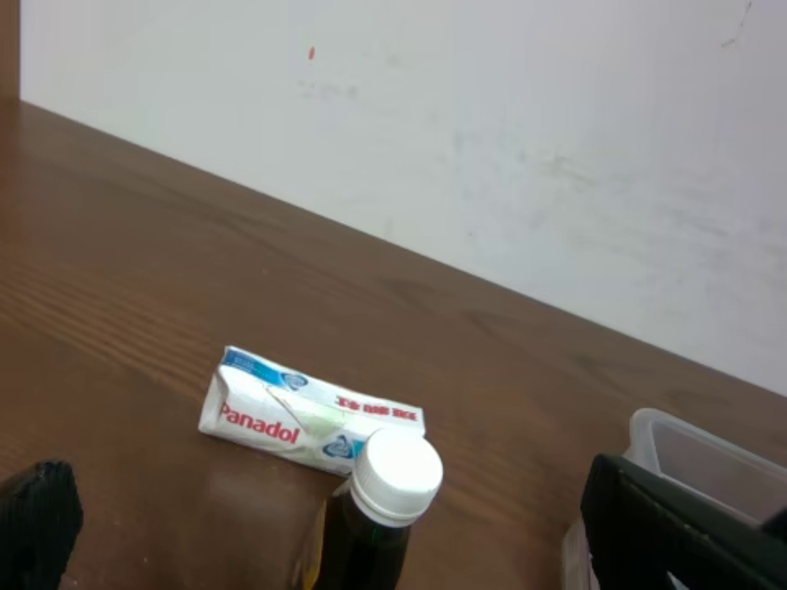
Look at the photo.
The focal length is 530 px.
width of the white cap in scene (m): 0.028
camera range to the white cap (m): 0.182
